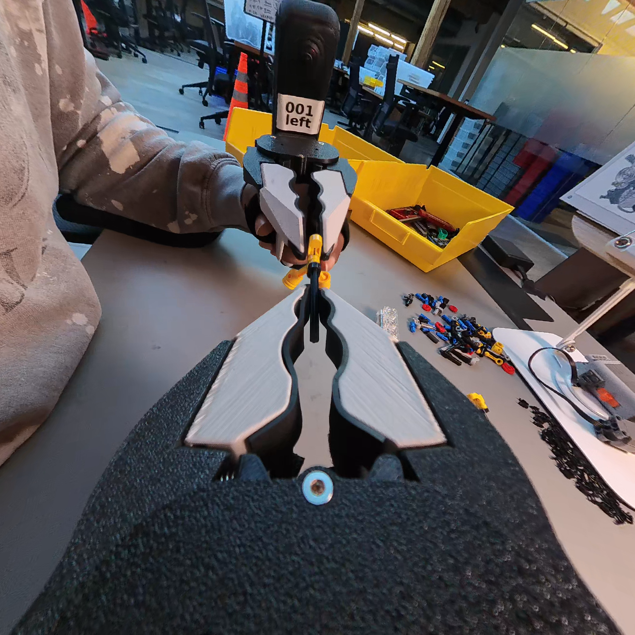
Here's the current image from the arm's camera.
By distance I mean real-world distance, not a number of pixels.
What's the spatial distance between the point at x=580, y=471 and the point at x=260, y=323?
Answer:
13.6 inches
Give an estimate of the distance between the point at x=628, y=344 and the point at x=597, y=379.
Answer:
108.5 inches
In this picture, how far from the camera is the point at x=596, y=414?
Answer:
12.2 inches
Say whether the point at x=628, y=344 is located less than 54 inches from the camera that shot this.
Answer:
No
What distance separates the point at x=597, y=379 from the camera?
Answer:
12.5 inches
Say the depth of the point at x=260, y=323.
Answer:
4.2 inches
